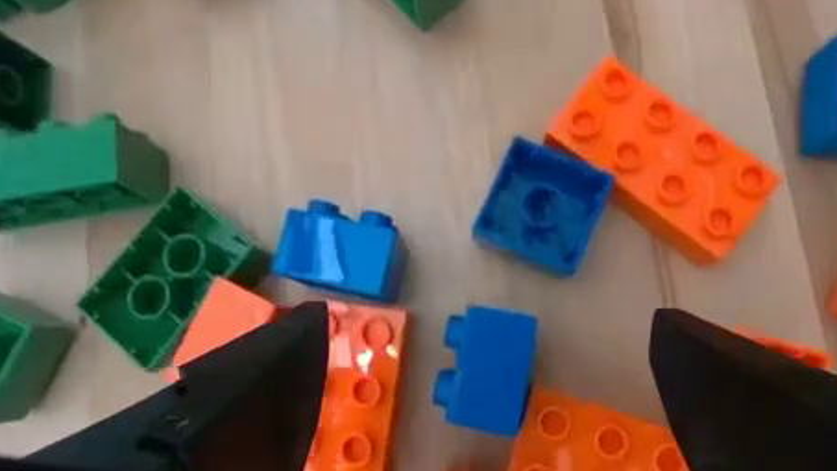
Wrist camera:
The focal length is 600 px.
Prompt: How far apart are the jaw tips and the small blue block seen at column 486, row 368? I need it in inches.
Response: approximately 2.2 inches

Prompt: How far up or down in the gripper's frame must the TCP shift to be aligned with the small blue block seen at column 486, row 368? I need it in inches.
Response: down by 1.3 inches

